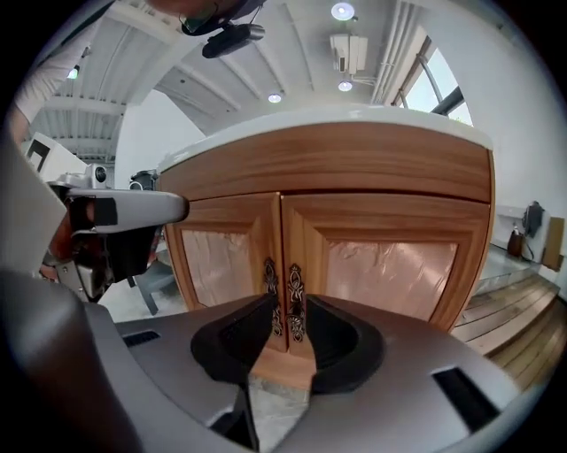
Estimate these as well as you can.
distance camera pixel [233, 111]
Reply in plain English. 573 cm.
